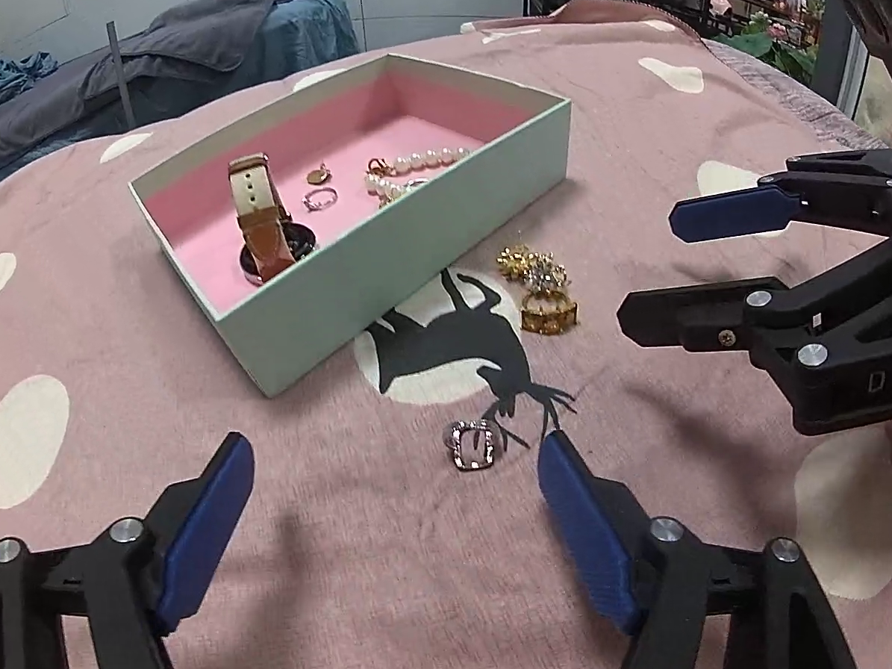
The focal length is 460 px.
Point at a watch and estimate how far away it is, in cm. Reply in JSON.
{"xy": [255, 197], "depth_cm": 18.1}
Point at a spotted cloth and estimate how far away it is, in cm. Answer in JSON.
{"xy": [396, 635], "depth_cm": 10.2}
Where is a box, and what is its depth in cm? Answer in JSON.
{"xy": [388, 106], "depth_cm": 31.4}
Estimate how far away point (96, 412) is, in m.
0.164
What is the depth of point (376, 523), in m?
0.130
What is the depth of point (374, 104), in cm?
30.5
